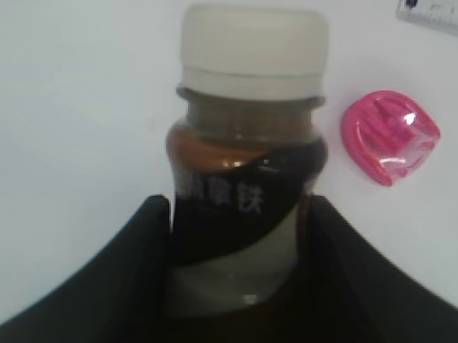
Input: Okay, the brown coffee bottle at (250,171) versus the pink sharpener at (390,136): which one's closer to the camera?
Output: the brown coffee bottle
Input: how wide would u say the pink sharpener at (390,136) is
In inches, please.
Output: 1.6 in
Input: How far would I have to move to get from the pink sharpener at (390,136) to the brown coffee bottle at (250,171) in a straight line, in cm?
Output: 13.4 cm
